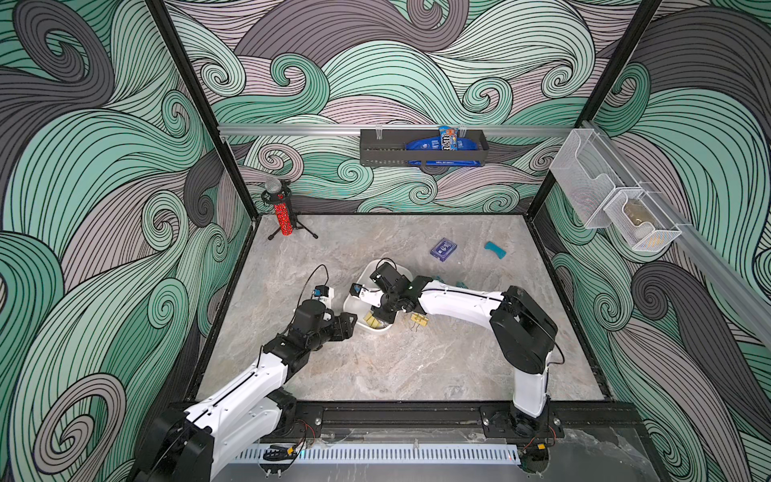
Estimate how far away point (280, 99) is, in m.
0.912
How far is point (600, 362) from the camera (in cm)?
88.8
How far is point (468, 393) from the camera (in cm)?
79.6
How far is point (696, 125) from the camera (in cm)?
62.5
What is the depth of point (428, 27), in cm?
77.2
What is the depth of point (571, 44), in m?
0.793
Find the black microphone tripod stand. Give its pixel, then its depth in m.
(283, 197), 0.955 m
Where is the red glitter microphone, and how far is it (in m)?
(284, 223), 1.047 m
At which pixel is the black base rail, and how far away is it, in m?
(488, 422), 0.741 m
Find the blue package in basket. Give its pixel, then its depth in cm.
(449, 139), 91.8 cm
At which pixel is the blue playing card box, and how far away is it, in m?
(442, 250), 1.090 m
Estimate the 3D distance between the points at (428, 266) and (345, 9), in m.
0.801
